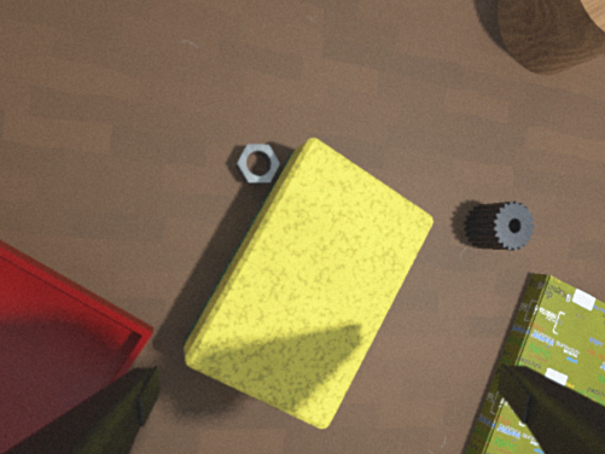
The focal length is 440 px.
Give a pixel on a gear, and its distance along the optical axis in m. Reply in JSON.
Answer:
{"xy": [499, 226], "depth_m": 0.208}

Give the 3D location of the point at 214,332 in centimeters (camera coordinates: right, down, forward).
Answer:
(-3.4, 4.0, 16.4)

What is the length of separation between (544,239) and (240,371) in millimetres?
181

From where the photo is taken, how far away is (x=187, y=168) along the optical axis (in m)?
0.188

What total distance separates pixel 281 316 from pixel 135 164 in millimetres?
87

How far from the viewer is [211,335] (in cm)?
16.3

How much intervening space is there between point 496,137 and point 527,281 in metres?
0.080

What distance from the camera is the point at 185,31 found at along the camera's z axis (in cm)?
18.9

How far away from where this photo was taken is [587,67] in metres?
0.254

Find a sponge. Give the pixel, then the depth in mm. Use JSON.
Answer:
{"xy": [308, 285], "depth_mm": 175}

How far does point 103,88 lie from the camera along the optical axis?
179mm

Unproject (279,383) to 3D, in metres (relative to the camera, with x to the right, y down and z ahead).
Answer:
(-0.009, 0.062, 0.171)

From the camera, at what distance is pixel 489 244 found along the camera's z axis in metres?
0.218

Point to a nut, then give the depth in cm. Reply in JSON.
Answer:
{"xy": [268, 158], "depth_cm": 19.3}

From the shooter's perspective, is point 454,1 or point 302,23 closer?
point 302,23

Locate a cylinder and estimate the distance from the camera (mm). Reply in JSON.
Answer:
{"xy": [581, 9], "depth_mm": 197}

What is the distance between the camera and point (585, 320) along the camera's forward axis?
237mm

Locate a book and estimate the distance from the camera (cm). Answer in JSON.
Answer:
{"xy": [587, 362], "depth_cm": 23.8}

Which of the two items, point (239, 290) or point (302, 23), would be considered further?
point (302, 23)

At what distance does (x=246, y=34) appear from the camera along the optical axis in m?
0.197

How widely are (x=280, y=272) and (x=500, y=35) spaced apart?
0.175m
